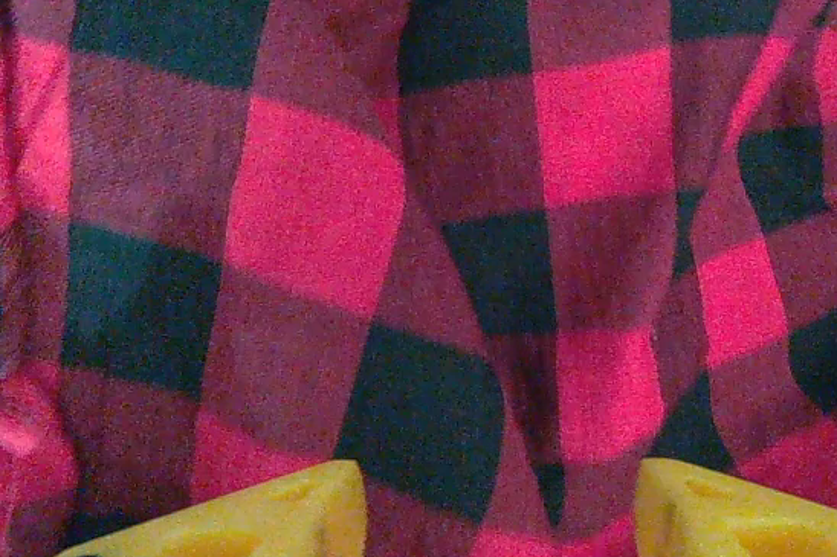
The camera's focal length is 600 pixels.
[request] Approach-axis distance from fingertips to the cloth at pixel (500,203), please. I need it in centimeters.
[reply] 9.9 centimetres
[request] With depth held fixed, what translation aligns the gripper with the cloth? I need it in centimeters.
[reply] right: 0.1 centimetres, up: 1.2 centimetres
